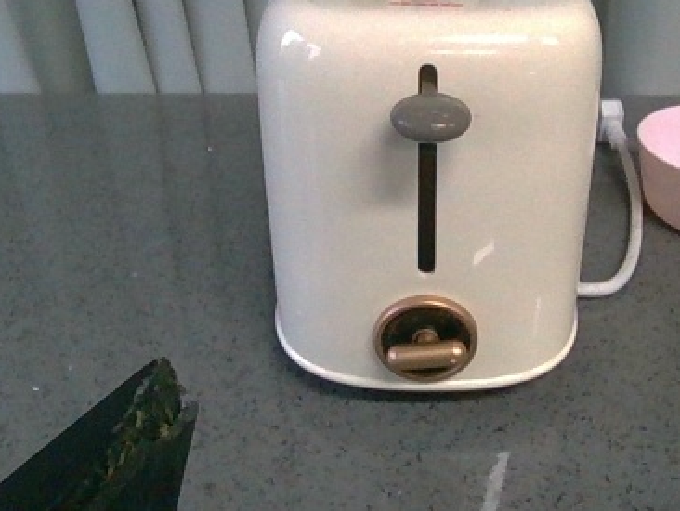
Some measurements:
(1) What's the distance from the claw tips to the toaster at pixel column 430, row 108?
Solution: Around 127 mm
